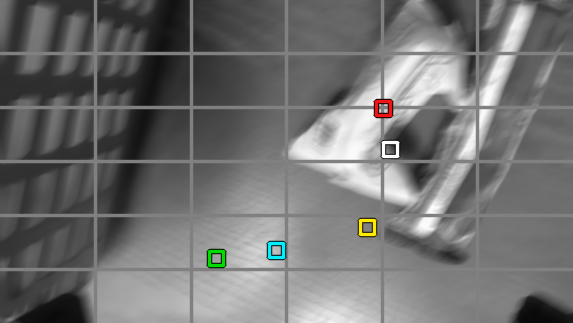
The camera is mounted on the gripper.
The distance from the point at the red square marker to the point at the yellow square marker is ninety-five millimetres.
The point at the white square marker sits two hundred ninety-one millimetres from the camera.
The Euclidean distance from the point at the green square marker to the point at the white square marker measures one hundred forty-six millimetres.
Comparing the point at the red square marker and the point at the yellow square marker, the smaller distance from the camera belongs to the point at the red square marker.
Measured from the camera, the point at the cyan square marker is three hundred fifteen millimetres away.
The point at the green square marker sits three hundred twenty-four millimetres from the camera.
